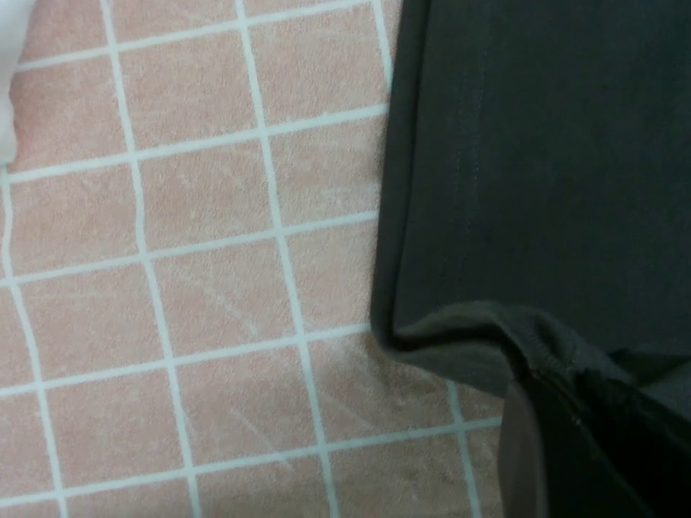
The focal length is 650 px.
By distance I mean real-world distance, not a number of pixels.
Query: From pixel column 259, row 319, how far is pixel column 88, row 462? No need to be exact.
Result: About 8 cm
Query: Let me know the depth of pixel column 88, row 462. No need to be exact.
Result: About 23 cm
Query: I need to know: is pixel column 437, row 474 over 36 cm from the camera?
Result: No
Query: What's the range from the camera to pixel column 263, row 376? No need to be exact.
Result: About 23 cm
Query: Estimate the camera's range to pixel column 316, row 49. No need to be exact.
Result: About 23 cm
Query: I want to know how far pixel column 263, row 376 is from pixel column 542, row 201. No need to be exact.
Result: About 11 cm
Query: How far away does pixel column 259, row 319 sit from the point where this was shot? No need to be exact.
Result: About 23 cm
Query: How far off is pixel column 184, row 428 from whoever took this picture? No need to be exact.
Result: About 23 cm
